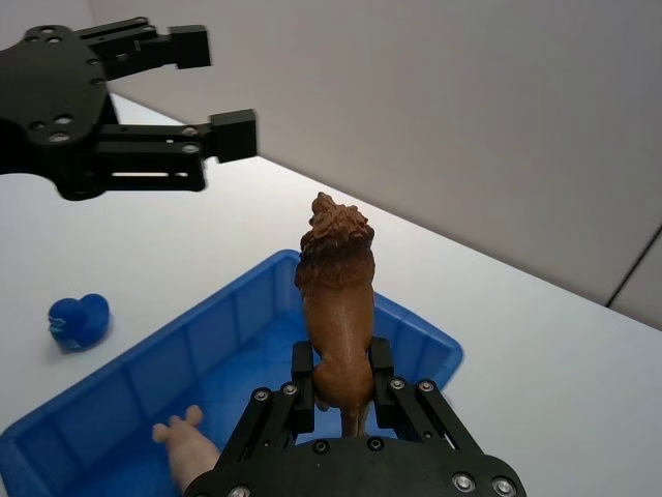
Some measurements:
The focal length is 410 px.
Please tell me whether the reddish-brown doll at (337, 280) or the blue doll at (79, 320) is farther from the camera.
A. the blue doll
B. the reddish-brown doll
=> A.
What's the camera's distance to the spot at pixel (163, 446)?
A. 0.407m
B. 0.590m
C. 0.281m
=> C.
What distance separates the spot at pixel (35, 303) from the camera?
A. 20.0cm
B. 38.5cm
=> B.
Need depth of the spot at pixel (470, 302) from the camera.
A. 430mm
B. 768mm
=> A.
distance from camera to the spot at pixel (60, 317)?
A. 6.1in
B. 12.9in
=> B.
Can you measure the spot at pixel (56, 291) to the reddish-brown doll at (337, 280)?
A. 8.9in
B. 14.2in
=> B.
